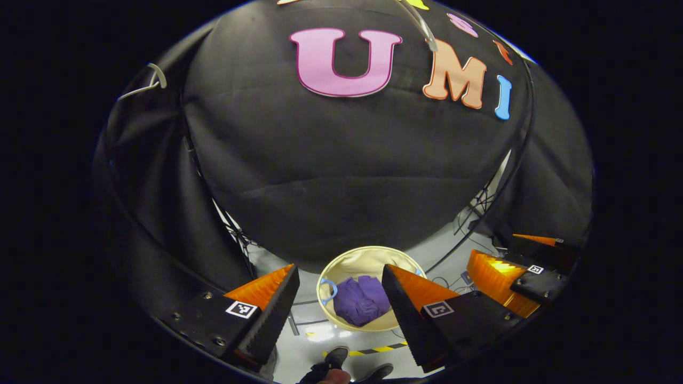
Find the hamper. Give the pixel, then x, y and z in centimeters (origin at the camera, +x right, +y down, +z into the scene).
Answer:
(352, 259), at (3.9, 25.8, 56.5)

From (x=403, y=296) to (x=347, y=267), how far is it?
53.9 centimetres

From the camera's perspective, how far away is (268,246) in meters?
0.633

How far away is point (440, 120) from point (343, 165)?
0.370 m

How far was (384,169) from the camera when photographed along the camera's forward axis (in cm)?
53.2

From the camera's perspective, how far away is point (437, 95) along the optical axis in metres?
0.369

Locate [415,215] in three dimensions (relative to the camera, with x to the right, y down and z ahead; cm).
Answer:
(32.6, 10.2, 69.8)

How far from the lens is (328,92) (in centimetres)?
36.5

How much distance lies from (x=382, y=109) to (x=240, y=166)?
0.439 metres

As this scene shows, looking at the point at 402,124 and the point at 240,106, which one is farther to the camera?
the point at 402,124

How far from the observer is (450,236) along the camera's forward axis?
3.163ft

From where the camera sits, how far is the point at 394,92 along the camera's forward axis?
37.8cm

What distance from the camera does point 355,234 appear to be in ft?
2.273

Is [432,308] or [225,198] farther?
[225,198]

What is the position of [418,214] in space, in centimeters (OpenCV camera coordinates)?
(34.0, 9.6, 69.4)

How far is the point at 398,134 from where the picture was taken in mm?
464

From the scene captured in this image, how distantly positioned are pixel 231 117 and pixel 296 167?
25.4 cm

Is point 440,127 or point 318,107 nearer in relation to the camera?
point 318,107
